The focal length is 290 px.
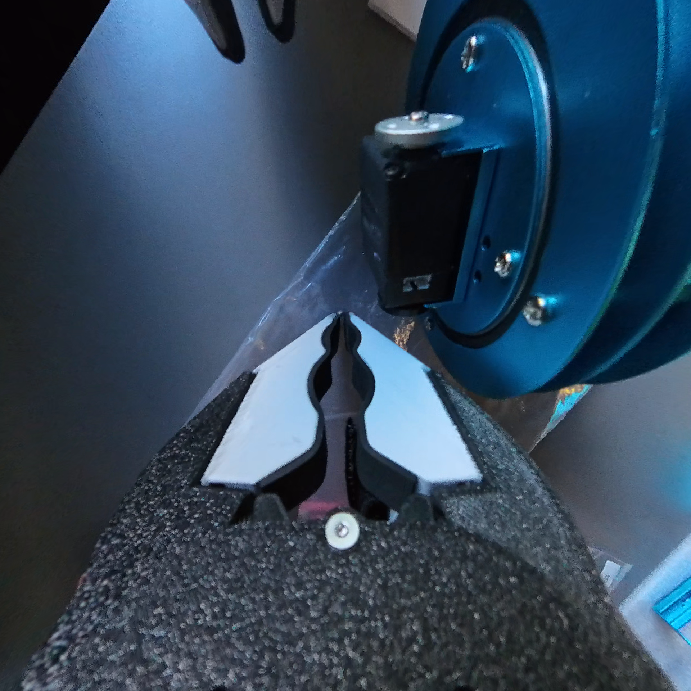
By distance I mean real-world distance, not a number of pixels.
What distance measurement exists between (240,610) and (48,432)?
18.8cm

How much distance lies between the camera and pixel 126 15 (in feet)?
0.42

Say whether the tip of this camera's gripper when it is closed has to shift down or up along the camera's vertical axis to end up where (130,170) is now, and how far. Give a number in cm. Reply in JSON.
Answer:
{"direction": "up", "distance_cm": 6.9}

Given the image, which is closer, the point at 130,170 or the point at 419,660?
the point at 419,660

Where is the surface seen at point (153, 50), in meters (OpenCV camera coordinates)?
(-0.087, -0.135, 0.132)

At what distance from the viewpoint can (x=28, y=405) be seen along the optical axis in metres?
0.16

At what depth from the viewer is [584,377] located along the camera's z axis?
66 mm

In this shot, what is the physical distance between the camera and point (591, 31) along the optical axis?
0.142ft

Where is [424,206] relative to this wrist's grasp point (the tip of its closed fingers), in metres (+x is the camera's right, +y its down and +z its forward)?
(0.020, -0.019, -0.082)

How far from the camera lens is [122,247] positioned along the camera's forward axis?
145 millimetres

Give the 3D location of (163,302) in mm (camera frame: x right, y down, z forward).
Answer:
(-94, -23, 151)

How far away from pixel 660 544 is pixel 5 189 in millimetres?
424

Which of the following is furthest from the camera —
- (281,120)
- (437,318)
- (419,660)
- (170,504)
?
(281,120)

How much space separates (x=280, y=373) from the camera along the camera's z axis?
3.71 inches

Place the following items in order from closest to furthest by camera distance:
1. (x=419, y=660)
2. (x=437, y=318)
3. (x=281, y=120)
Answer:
(x=419, y=660) → (x=437, y=318) → (x=281, y=120)

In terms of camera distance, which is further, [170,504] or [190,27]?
[190,27]

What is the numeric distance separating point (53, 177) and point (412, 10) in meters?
0.19

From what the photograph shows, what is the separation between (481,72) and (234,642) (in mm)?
115

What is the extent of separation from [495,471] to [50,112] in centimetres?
22.9

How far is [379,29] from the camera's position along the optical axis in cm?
13.5

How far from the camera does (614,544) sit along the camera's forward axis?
0.616ft

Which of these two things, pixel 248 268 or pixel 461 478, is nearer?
pixel 461 478

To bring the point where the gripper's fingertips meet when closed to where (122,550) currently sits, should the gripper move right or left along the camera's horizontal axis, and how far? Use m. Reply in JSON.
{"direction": "left", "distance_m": 0.039}

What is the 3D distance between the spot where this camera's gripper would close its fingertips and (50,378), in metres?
0.16

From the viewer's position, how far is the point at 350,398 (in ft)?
0.54

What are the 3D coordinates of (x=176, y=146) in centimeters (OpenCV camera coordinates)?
(-8.1, -9.6, 13.9)

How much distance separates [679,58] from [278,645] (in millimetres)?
94
